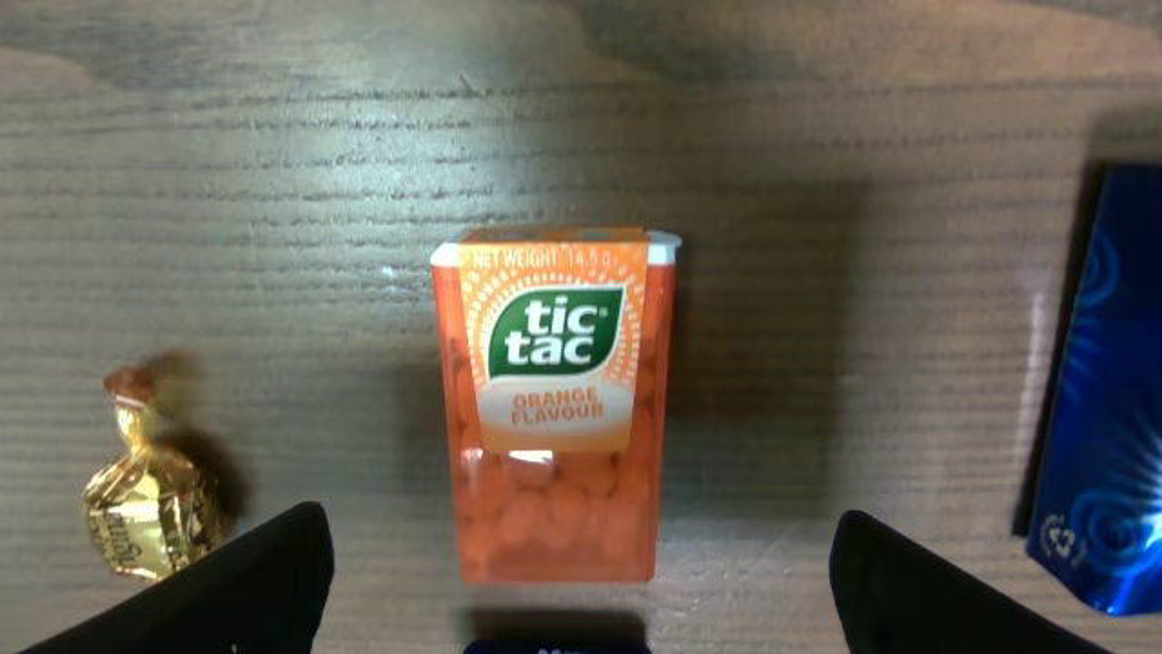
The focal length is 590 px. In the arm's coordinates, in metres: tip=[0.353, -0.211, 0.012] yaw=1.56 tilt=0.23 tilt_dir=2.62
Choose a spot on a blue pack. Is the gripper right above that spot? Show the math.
Blue pack: pixel (1099, 453)
Where the gripper would land: (567, 518)
Error right in the image ≈ 0.090 m
Error up in the image ≈ 0.013 m
Image right, in the arm's axes = (cos(yaw), sin(yaw)) = (cos(1.56), sin(1.56)) = (0.011, 1.000)
Image up, in the arm's axes = (-sin(yaw), cos(yaw)) = (-1.000, 0.011)
Move = error right * image right + error up * image up = 0.090 * (0.011, 1.000) + 0.013 * (-1.000, 0.011) = (-0.012, 0.090) m
Target = tip + move = (0.353, -0.211) + (-0.012, 0.090) = (0.341, -0.121) m
Distance to move = sqrt((-0.012)^2 + 0.090^2) = 0.091 m
Lined up (within 0.02 m)? 0.091 >= 0.02, so no
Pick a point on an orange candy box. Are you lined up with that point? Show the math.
Orange candy box: pixel (552, 427)
Where the gripper would land: (567, 518)
Error right in the image ≈ -0.003 m
Error up in the image ≈ 0.019 m
Image right, in the arm's axes = (cos(yaw), sin(yaw)) = (cos(1.56), sin(1.56)) = (0.011, 1.000)
Image up, in the arm's axes = (-sin(yaw), cos(yaw)) = (-1.000, 0.011)
Move = error right * image right + error up * image up = -0.003 * (0.011, 1.000) + 0.019 * (-1.000, 0.011) = (-0.019, -0.003) m
Target = tip + move = (0.353, -0.211) + (-0.019, -0.003) = (0.334, -0.214) m
Distance to move = sqrt((-0.019)^2 + (-0.003)^2) = 0.019 m
Lined up (within 0.02 m)? 0.019 < 0.02, so yes
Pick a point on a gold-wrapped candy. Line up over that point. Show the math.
Gold-wrapped candy: pixel (147, 495)
Where the gripper would land: (567, 518)
Error right in the image ≈ -0.074 m
Error up in the image ≈ 0.005 m
Image right, in the arm's axes = (cos(yaw), sin(yaw)) = (cos(1.56), sin(1.56)) = (0.011, 1.000)
Image up, in the arm's axes = (-sin(yaw), cos(yaw)) = (-1.000, 0.011)
Move = error right * image right + error up * image up = -0.074 * (0.011, 1.000) + 0.005 * (-1.000, 0.011) = (-0.006, -0.074) m
Target = tip + move = (0.353, -0.211) + (-0.006, -0.074) = (0.347, -0.285) m
Distance to move = sqrt((-0.006)^2 + (-0.074)^2) = 0.074 m
Already lined up (within 0.02 m)? 0.074 >= 0.02, so no
